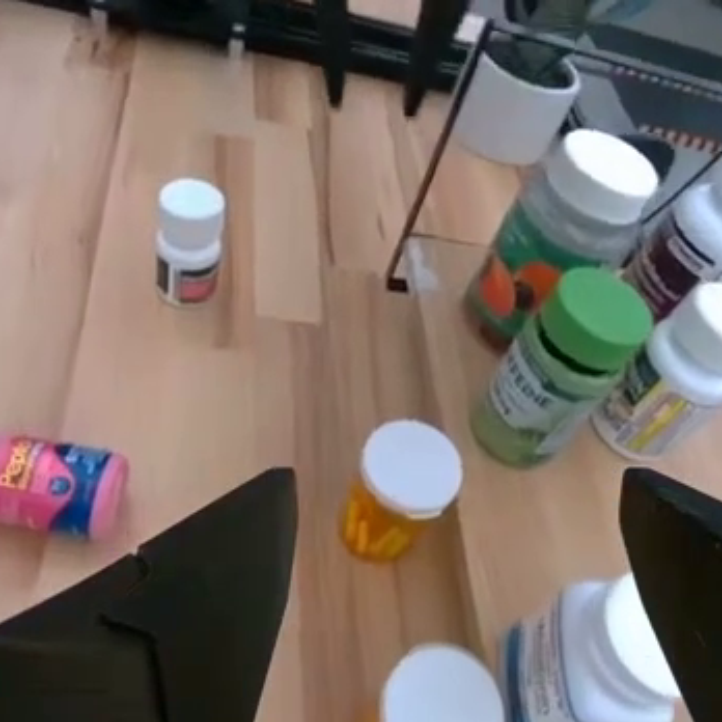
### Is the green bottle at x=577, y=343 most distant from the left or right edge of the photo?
left

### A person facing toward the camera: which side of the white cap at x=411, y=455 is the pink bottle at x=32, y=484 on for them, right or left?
right

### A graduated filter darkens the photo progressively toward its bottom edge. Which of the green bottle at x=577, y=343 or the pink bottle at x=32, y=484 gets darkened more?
the pink bottle

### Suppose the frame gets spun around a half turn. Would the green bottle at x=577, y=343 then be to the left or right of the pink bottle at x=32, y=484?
left

